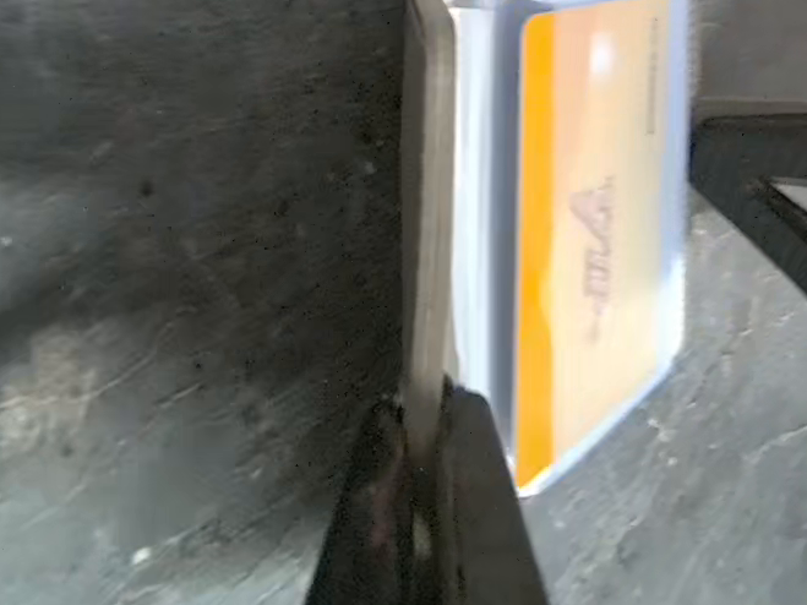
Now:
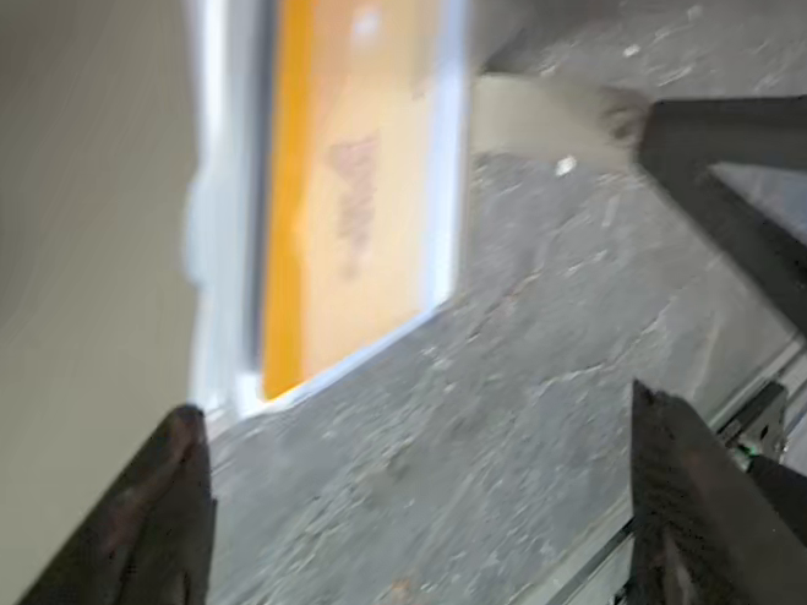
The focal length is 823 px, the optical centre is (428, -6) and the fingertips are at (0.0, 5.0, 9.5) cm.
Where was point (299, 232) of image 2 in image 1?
[547, 292]
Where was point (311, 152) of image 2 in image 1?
[555, 202]
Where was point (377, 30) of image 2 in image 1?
[612, 62]
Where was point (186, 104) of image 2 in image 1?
[428, 161]
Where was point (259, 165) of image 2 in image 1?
[505, 221]
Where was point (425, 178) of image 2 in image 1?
[658, 225]
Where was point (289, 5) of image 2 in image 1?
[529, 41]
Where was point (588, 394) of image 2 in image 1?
[802, 457]
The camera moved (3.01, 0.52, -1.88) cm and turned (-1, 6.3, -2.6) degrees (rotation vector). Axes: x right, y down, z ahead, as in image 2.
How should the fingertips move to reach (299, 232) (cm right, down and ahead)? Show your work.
Same point in image 1: (547, 292)
Lens distortion: small
With the camera's turn undone = (547, 292) rotated by (1, -6.3, 2.6) degrees = (442, 276)
Disparity in x = 442 - 299 = 143 px
Pixels from centre = 442 - 428 = 14 px
Depth = (focal length · move right - pixels from centre · move ahead) / disparity = (823 · 3.01 - 14 · (-1.88)) / 143 = (2477.23 - (-26.32)) / 143 = 2503.55 / 143 = 17.5 cm
Right of the camera ≈ -2.8 cm
Down from the camera ≈ 4.8 cm
Offset = (right, down, depth) - fingertips = (-2.8, 4.8, 17.5) - (0.0, 5.0, 9.5) = (-2.8, -0.2, 8.0) cm
Between the fingers? no
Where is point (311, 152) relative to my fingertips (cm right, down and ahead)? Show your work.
Same point in image 1: (555, 202)
Lens distortion: small
With the camera's turn undone = (555, 202) rotated by (1, -6.3, 2.6) degrees = (454, 188)
Disparity in x = 454 - 311 = 143 px
Pixels from centre = 454 - 428 = 26 px
Depth = (focal length · move right - pixels from centre · move ahead) / disparity = (823 · 3.01 - 26 · (-1.88)) / 143 = (2477.23 - (-48.88)) / 143 = 2526.11 / 143 = 17.7 cm
Right of the camera ≈ -2.5 cm
Down from the camera ≈ 3.2 cm
Offset = (right, down, depth) - fingertips = (-2.5, 3.2, 17.7) - (0.0, 5.0, 9.5) = (-2.5, -1.8, 8.2) cm
Between the fingers? no
